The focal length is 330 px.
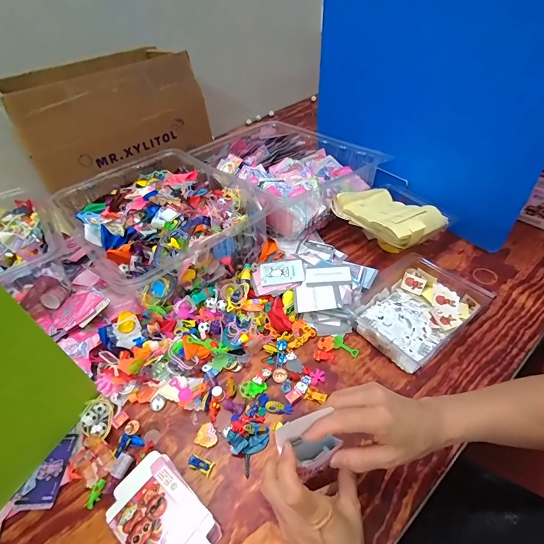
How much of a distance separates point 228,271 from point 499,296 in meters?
0.52

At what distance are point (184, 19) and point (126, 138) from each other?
31.74 inches

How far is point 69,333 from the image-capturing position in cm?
60.7

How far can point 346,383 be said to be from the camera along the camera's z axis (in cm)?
52.0

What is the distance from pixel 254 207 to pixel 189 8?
44.42 inches

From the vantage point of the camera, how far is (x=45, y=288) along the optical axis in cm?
64.3

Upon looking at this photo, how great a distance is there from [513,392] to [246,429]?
0.34m

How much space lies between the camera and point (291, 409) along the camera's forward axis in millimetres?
501

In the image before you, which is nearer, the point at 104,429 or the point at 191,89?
the point at 104,429

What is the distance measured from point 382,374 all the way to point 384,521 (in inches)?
7.59

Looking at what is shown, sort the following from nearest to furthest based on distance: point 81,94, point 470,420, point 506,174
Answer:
point 470,420 → point 506,174 → point 81,94

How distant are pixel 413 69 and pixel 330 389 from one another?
2.590ft

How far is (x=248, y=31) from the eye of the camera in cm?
127.0

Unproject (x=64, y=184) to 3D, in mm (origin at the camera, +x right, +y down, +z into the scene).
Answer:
(-534, -227, 845)

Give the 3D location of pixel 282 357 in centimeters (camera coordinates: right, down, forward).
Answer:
(1.7, 14.6, 56.0)

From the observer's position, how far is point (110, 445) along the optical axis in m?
0.48

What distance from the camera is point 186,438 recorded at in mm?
483

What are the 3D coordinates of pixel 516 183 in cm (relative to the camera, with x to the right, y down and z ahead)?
(43.9, -15.9, 58.9)

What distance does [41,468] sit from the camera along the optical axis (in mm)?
466

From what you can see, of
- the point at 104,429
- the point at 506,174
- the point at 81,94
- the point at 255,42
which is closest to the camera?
the point at 104,429

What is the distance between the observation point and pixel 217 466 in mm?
455

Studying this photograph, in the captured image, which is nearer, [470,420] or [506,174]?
[470,420]

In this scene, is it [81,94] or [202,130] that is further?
[202,130]
